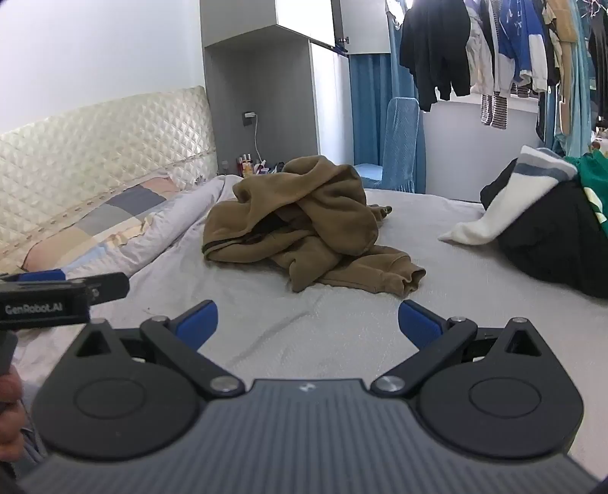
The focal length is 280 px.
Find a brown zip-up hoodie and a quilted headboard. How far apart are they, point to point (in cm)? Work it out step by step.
Brown zip-up hoodie: pixel (307, 217), depth ≈ 59.5 cm
Quilted headboard: pixel (70, 181), depth ≈ 76.2 cm
Offset in the image plane ≈ 90.8 cm
Depth offset = 76.2 - 59.5 = 16.7 cm
Distance = sqrt(offset in the image plane^2 + depth offset^2) = sqrt(90.8^2 + 16.7^2) = 92.3 cm
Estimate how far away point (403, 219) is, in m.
0.757
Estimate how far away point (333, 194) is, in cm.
57.8
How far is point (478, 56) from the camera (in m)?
1.209
